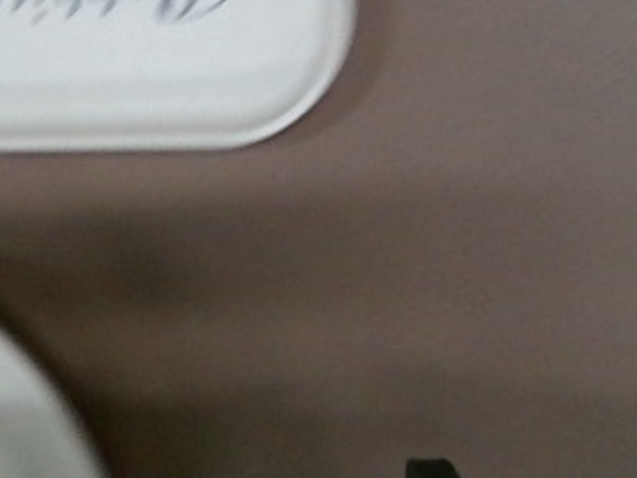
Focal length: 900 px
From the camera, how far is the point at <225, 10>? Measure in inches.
9.4 inches
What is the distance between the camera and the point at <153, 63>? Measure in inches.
9.6 inches
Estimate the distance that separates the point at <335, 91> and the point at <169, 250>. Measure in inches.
2.6 inches
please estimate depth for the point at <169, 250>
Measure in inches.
10.1 inches
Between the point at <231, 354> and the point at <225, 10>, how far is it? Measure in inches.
3.8 inches
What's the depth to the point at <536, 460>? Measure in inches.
9.6 inches
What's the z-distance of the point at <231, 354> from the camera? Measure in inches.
10.1 inches
